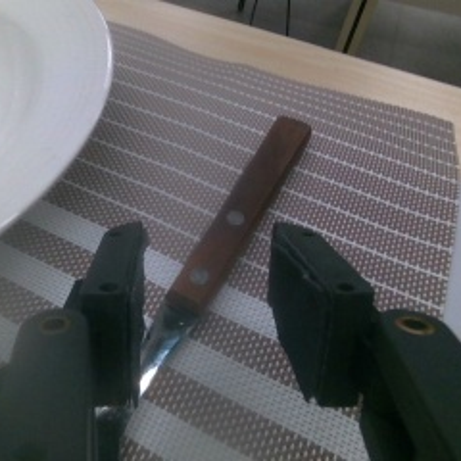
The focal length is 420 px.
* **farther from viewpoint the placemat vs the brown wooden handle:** The placemat.
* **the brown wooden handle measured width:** 13 mm.
